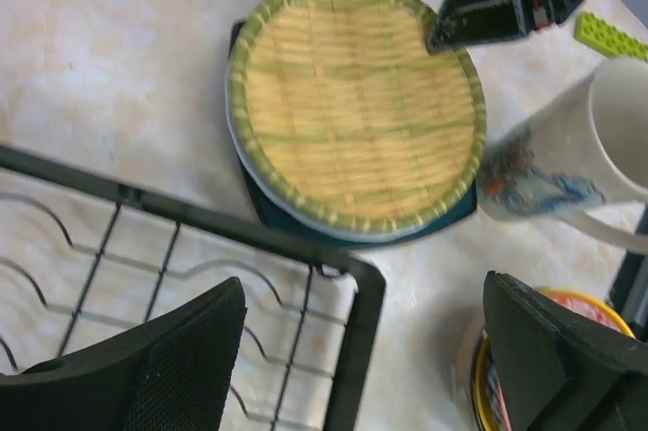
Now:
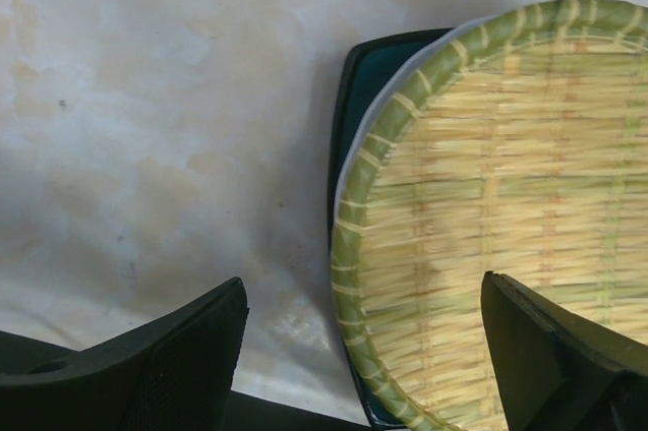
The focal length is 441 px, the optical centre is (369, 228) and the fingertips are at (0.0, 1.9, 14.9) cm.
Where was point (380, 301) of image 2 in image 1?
[265, 126]
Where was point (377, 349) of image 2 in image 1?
[267, 154]
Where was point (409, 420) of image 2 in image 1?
[295, 198]
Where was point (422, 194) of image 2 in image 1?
[281, 70]
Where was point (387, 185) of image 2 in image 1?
[258, 63]
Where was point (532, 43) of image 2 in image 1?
out of view
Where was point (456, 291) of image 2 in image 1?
[310, 127]
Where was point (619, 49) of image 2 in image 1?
out of view
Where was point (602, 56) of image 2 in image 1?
[359, 1]
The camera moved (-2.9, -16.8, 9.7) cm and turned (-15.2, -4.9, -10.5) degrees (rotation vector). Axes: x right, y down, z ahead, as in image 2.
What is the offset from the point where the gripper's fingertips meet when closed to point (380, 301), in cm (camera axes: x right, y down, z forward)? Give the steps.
Same point in image 1: (265, 126)
Lens distortion: small
With the camera's turn undone = (265, 126) rotated by (15.2, 4.9, 10.5) degrees = (328, -22)
Parallax in y = -22 − 301 = -323 px
Pixels from centre = -22 − 228 = -250 px
Depth = (focal length × move down − pixels from centre × move ahead) / parallax = (441 × (-16.8) − (-250) × 9.7) / (-323) = (-7408.8 − (-2425)) / (-323) = -4983.8 / (-323) = 15.4 cm
Right of the camera = (x − centre x) × depth / focal length = (380 − 369) × 15.4 / 441 = 0.4 cm
Down from the camera = (y − centre y) × depth / focal length = (301 − 228) × 15.4 / 441 = 2.5 cm
From the fingertips = (right, down, depth) − fingertips = (0.4, 2.5, 15.4) − (0.0, 1.9, 14.9) = (0.4, 0.6, 0.5) cm
Is that point where the fingertips would close? yes
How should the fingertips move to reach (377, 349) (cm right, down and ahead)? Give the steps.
Same point in image 1: (267, 154)
Lens distortion: small
With the camera's turn undone = (267, 154) rotated by (15.2, 4.9, 10.5) degrees = (326, 12)
Parallax in y = 12 − 349 = -337 px
Pixels from centre = 12 − 228 = -216 px
Depth = (focal length × move down − pixels from centre × move ahead) / parallax = (441 × (-16.8) − (-216) × 9.7) / (-337) = (-7408.8 − (-2095.2)) / (-337) = -5313.6 / (-337) = 15.8 cm
Right of the camera = (x − centre x) × depth / focal length = (377 − 369) × 15.8 / 441 = 0.3 cm
Down from the camera = (y − centre y) × depth / focal length = (349 − 228) × 15.8 / 441 = 4.3 cm
From the fingertips = (right, down, depth) − fingertips = (0.3, 4.3, 15.8) − (0.0, 1.9, 14.9) = (0.3, 2.4, 0.9) cm
Is that point where the fingertips would close? no
